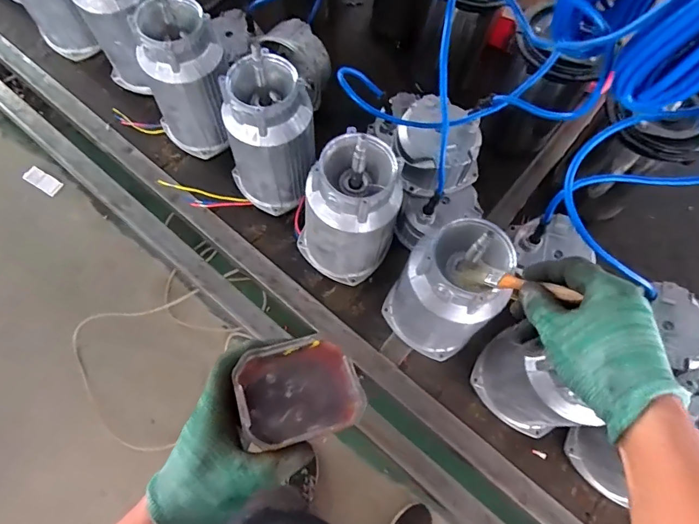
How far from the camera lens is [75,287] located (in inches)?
67.38

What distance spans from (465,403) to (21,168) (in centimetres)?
182.7

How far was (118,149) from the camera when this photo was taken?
0.740 meters

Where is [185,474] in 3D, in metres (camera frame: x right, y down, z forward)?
(-0.124, 0.160, 0.315)

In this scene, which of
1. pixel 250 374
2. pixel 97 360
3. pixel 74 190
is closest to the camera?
pixel 250 374

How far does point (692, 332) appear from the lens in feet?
1.858

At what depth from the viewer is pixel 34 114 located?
741 mm

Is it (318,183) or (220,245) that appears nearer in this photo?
(318,183)

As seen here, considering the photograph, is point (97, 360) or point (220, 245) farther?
point (97, 360)

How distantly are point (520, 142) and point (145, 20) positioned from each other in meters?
0.613

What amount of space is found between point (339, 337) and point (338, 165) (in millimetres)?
261

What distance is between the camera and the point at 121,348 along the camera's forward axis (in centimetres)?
141.7

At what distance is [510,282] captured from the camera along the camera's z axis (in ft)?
1.390

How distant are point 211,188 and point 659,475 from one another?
0.709m

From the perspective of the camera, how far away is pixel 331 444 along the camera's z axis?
1.353 meters

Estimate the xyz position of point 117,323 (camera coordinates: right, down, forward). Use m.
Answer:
(-0.769, 0.202, 1.383)

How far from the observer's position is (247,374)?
37.2 centimetres

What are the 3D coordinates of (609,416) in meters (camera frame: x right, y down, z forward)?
(0.179, 0.107, 0.299)

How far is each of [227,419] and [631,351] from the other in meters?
0.298

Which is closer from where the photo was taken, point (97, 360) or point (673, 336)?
point (673, 336)

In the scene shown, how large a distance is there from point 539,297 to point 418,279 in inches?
5.89

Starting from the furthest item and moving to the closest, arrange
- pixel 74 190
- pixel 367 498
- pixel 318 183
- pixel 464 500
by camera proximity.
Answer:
pixel 74 190, pixel 367 498, pixel 464 500, pixel 318 183

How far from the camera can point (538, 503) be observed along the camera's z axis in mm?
570
